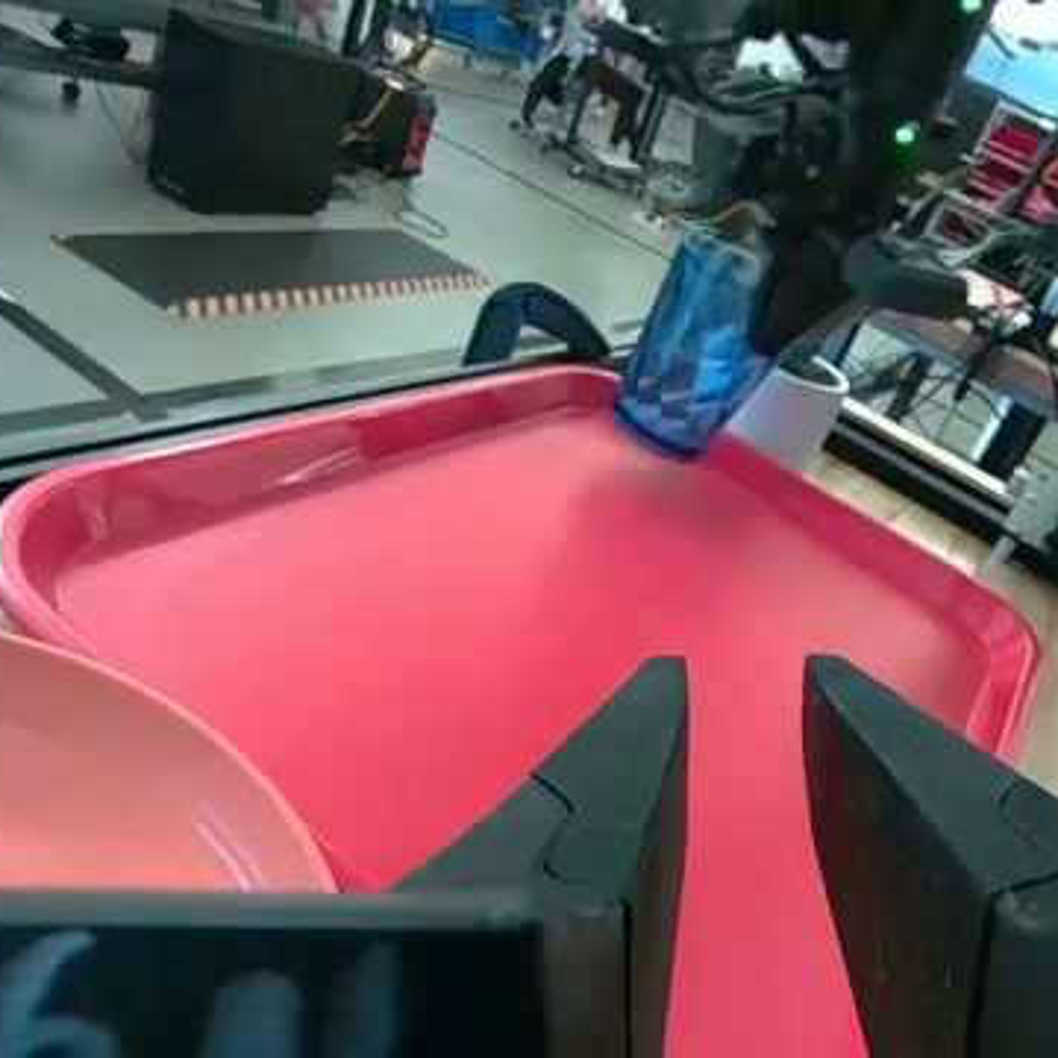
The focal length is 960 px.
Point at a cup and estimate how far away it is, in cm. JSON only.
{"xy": [692, 339], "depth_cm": 54.1}
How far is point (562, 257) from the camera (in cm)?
431.0
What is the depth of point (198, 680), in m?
0.315
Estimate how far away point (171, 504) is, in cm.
38.0
